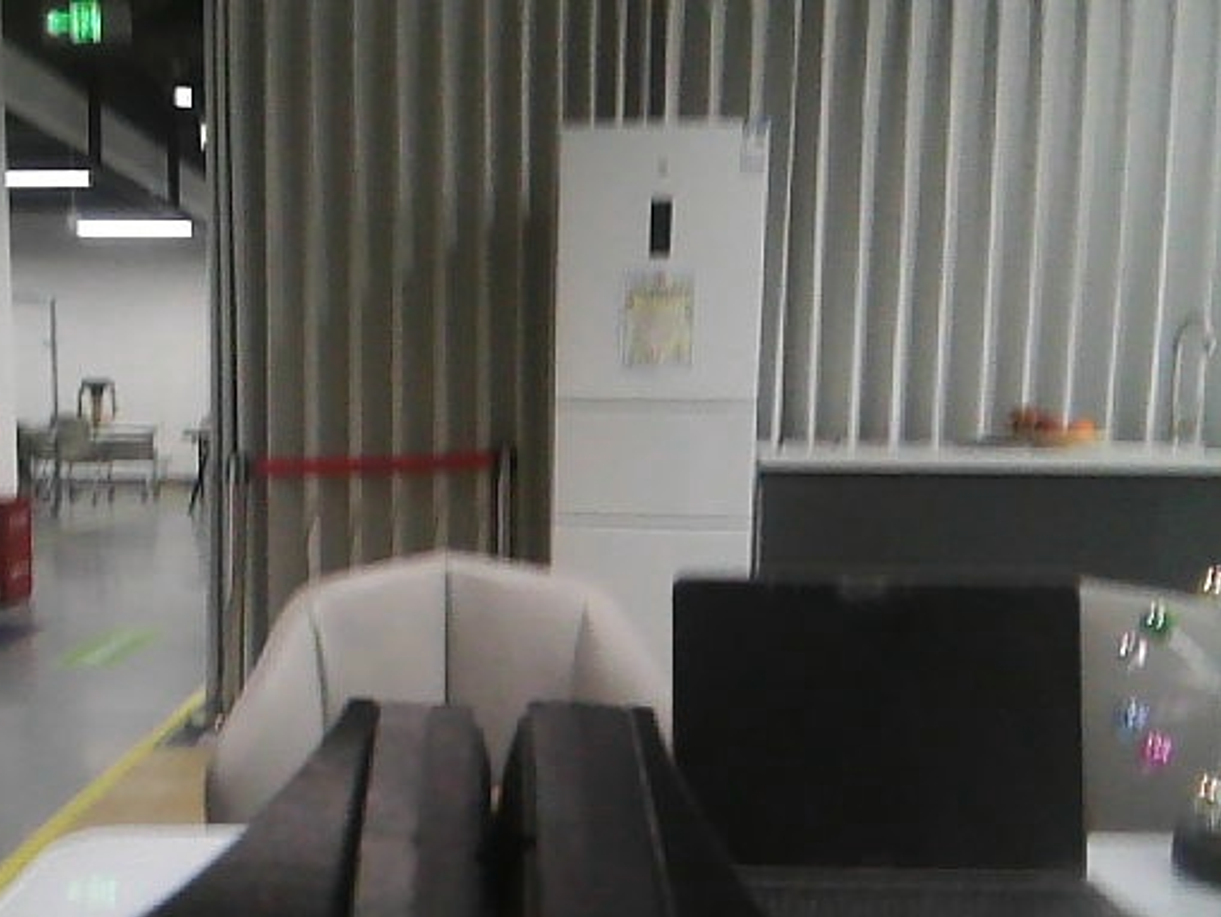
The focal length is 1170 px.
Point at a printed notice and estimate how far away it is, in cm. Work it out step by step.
Position in the image: (659, 298)
Opposite edges: (658, 274), (658, 365)
Apparent size = 365 - 274 = 91 px
True size ≈ 26.2 cm
Depth = focal length · true size / apparent size = 1170 · 26.2 / 91 = 336.9 cm
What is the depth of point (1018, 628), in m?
0.874
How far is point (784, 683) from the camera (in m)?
0.873
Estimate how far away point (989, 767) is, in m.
0.870
